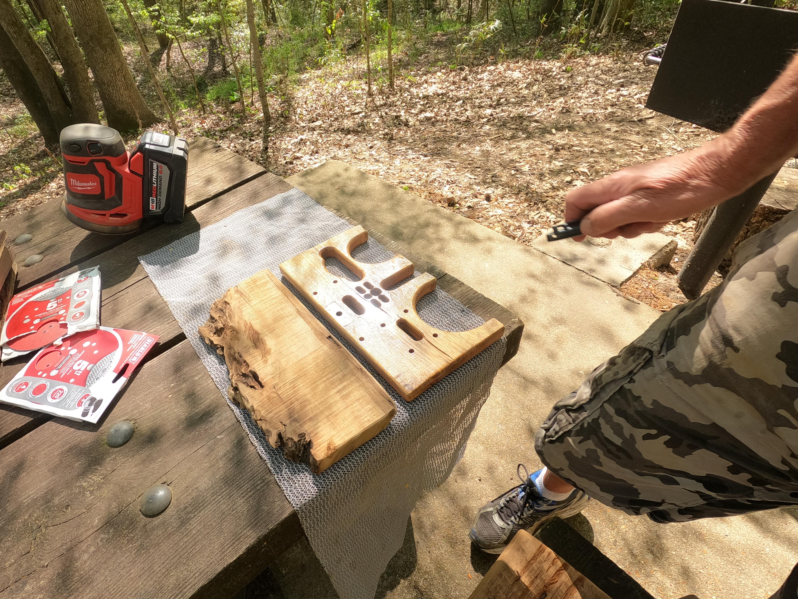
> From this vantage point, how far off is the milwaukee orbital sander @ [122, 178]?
Around 31.5 in
